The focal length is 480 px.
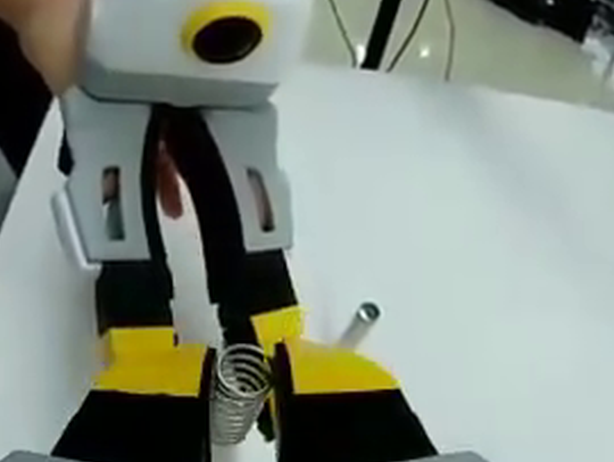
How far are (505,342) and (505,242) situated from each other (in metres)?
0.112

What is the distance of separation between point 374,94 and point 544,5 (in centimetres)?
493.2

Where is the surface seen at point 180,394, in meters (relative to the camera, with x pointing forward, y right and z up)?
(0.088, -0.023, -0.033)

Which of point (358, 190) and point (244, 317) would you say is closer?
point (244, 317)

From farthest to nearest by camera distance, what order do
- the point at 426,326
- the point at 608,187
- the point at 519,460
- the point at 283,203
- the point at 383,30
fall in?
the point at 383,30, the point at 608,187, the point at 426,326, the point at 519,460, the point at 283,203

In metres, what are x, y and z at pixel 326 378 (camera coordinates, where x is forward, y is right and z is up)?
(0.096, 0.005, -0.030)

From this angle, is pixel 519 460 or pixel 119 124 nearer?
pixel 119 124

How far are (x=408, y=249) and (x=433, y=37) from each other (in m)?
3.278

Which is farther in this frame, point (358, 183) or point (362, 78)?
point (362, 78)

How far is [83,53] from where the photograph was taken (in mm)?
138

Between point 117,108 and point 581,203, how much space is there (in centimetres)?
50.9

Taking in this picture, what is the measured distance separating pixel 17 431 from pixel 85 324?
7.7 centimetres

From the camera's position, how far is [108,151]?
151mm

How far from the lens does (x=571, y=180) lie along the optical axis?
1.722 feet

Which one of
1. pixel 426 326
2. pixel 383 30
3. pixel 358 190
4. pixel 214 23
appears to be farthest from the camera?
pixel 383 30

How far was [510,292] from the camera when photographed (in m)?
0.364

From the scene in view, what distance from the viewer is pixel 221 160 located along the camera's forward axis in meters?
0.175

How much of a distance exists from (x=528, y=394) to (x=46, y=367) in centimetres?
29.9

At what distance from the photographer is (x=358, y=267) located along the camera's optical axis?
1.126ft

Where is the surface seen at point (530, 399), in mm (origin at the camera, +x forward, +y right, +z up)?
(294, 156, -121)

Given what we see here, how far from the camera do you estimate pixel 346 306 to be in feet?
1.037

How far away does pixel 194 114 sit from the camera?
17.5 cm

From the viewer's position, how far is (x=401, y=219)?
0.392 meters
